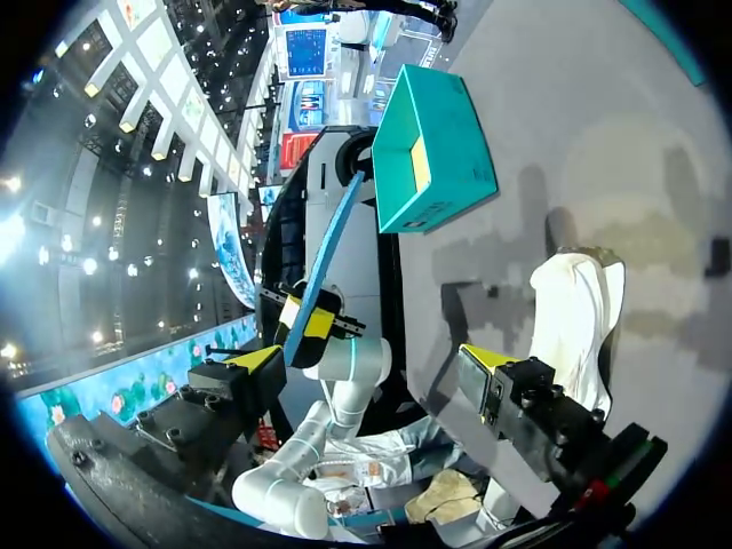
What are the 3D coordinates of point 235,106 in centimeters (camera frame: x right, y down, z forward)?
(-449.8, -517.6, 584.6)

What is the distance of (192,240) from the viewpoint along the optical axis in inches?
216.89

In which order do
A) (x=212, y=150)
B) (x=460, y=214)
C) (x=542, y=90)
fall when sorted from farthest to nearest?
(x=212, y=150)
(x=460, y=214)
(x=542, y=90)

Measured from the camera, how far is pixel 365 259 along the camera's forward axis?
2709mm

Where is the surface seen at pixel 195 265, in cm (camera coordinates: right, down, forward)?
(-501.7, 6.4, 560.0)

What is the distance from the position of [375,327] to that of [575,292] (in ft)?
8.68

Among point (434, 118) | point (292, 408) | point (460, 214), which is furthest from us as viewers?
point (292, 408)

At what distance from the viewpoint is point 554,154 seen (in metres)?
0.24

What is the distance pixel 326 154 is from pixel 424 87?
257.2cm

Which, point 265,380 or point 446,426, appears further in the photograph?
point 446,426

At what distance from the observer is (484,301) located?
1.473 ft

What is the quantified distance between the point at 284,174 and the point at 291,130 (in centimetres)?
141.7

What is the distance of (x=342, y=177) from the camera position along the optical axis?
2.69 meters

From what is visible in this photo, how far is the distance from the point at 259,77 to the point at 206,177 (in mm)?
4085

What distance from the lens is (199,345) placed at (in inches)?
212.30

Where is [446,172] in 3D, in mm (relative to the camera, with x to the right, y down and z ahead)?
(121, -148, 360)

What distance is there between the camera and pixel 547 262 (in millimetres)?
196

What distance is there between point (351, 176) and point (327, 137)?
0.63m

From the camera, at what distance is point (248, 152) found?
21.436 ft

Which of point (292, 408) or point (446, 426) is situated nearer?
point (446, 426)

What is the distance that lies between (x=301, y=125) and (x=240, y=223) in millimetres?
3467

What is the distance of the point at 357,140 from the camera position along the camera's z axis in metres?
2.74

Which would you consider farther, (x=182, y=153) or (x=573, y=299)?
(x=182, y=153)
